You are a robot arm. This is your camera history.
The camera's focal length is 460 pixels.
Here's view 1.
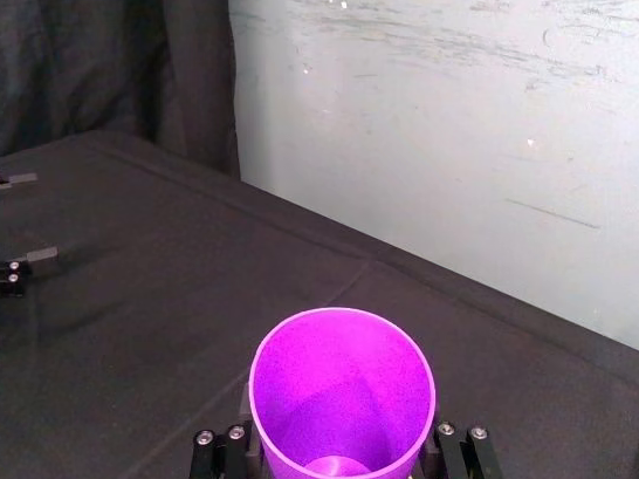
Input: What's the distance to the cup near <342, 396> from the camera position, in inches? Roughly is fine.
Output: 7
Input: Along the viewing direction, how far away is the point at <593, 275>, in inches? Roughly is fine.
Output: 25
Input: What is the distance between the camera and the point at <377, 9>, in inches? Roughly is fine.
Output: 27
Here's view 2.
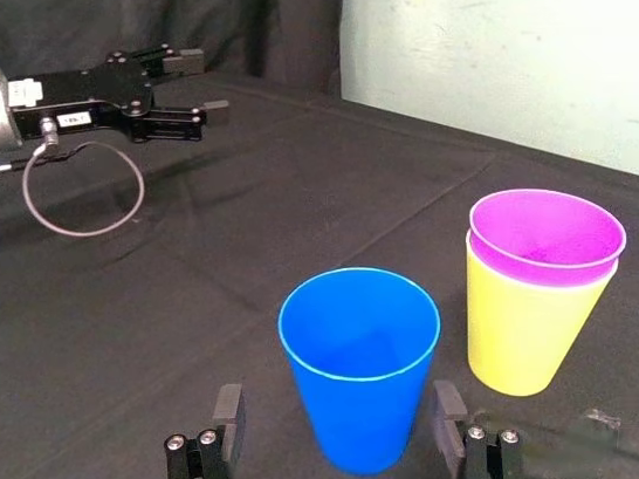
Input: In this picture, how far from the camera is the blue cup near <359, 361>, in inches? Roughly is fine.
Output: 9
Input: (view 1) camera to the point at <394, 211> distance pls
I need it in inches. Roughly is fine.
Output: 32
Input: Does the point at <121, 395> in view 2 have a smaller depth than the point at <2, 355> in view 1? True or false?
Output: True
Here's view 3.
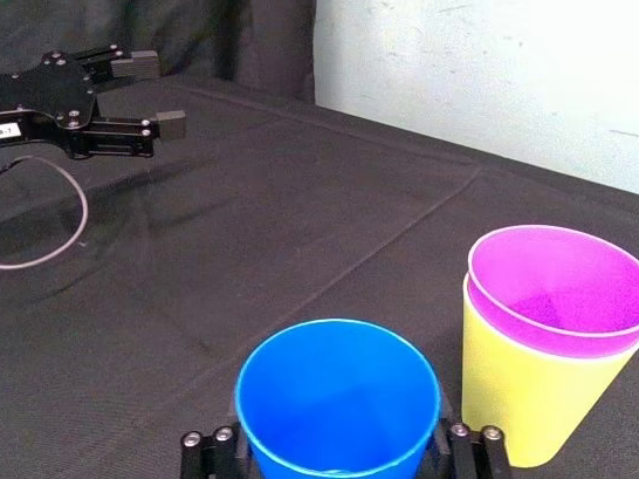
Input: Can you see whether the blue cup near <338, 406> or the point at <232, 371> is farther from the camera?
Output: point at <232, 371>
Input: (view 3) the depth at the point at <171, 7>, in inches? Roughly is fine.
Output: 28
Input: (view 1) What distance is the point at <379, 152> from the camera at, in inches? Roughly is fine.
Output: 31
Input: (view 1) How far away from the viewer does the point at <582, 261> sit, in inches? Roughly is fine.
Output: 25
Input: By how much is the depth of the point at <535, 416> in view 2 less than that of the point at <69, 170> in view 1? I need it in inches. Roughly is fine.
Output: 17
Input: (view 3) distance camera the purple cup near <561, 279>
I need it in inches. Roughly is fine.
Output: 8
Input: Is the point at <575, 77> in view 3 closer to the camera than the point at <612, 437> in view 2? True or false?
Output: False
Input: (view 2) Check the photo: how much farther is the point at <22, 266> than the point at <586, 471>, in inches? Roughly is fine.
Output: 7
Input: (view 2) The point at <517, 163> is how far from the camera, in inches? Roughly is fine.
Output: 18
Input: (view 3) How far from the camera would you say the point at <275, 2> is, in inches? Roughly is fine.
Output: 30
